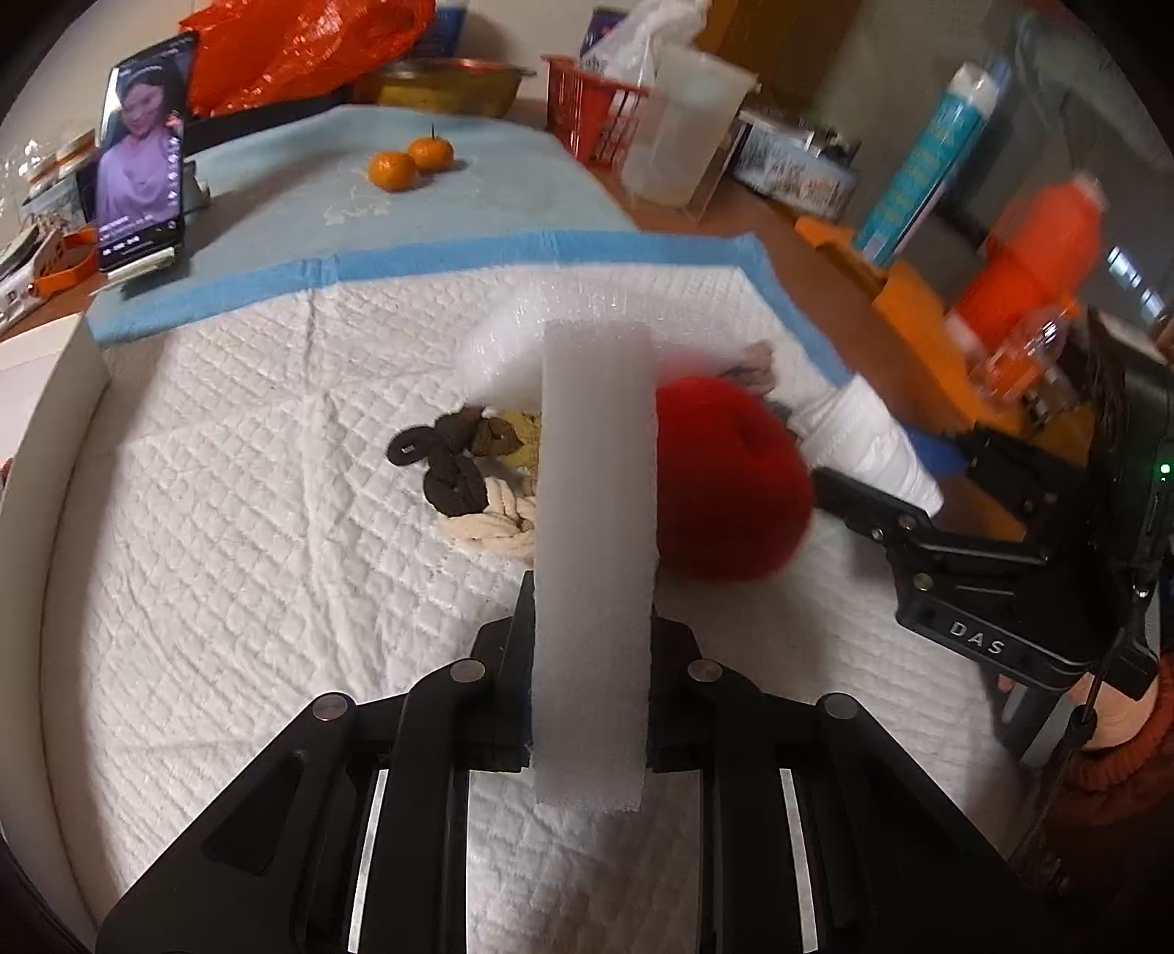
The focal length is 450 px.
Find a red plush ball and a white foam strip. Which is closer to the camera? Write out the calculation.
Red plush ball: at (726, 478), depth ≈ 12.6 cm
White foam strip: at (594, 514), depth ≈ 7.1 cm
Compare the depths: 7.1 < 12.6
Closer: white foam strip
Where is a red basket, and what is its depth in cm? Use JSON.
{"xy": [587, 110], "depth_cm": 30.8}
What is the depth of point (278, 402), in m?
0.15
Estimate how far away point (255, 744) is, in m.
0.09
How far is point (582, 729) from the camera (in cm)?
6.7
